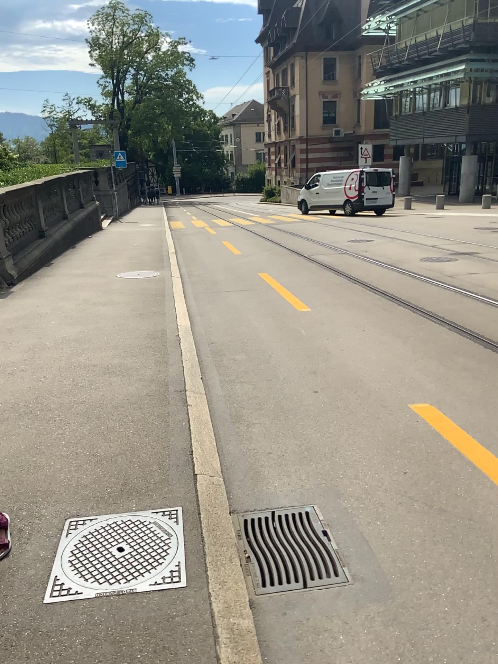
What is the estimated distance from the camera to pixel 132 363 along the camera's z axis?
4551mm

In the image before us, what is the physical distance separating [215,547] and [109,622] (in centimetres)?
53

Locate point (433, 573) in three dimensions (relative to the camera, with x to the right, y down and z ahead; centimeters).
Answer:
(73, 98, 217)

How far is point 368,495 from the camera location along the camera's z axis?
8.92ft

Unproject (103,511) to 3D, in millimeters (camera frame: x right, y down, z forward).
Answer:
(-647, 837, 2479)

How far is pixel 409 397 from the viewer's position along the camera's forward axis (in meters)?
3.85

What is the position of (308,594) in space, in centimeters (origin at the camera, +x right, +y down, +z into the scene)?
(23, 102, 209)

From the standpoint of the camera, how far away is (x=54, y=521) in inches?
95.7

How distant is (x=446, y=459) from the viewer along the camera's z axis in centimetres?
304

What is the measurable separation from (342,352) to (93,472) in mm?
2504

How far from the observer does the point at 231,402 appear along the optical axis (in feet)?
12.6

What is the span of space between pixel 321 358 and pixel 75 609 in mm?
3038

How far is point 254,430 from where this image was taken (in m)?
3.43

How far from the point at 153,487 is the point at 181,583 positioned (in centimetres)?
68

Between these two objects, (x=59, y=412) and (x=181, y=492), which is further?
(x=59, y=412)

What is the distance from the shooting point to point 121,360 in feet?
15.1

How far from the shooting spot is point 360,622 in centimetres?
195

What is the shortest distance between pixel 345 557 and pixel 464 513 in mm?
654

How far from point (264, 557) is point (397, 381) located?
2.14 metres

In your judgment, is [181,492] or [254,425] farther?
[254,425]
